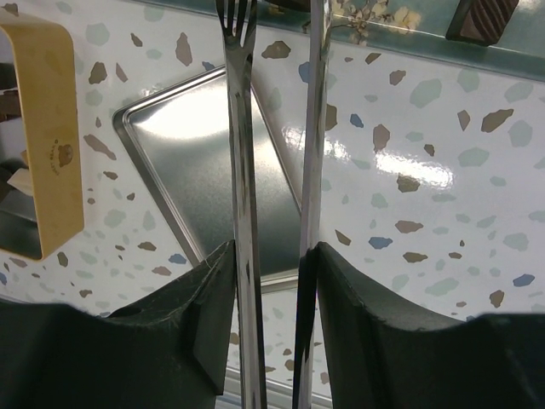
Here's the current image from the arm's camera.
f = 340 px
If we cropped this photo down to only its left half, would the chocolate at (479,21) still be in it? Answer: No.
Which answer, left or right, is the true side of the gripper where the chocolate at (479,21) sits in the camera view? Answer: Right.
